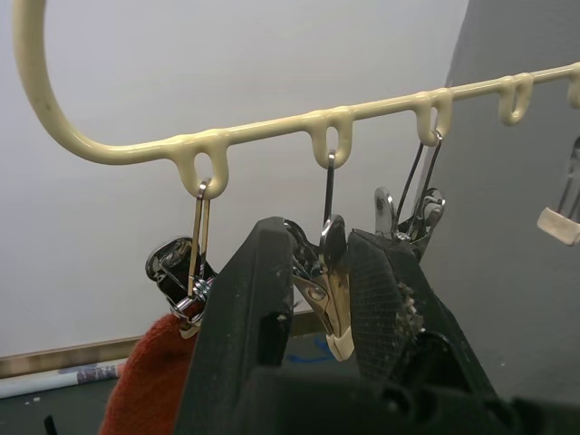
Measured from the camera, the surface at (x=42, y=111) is 89 mm away.
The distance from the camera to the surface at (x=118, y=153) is 124 mm.
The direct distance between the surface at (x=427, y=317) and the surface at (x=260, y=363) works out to 31 mm.
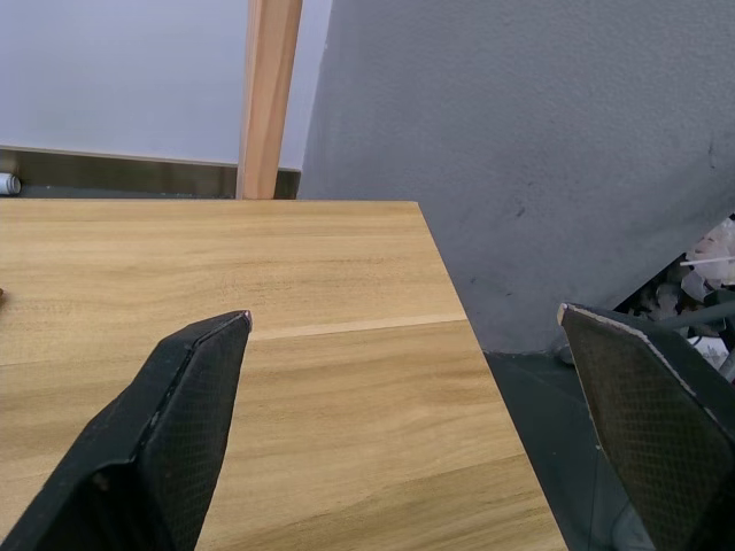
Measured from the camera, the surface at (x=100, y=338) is 233 mm away.
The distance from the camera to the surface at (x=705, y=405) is 63 mm.
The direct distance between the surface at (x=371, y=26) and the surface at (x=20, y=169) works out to 971 mm.
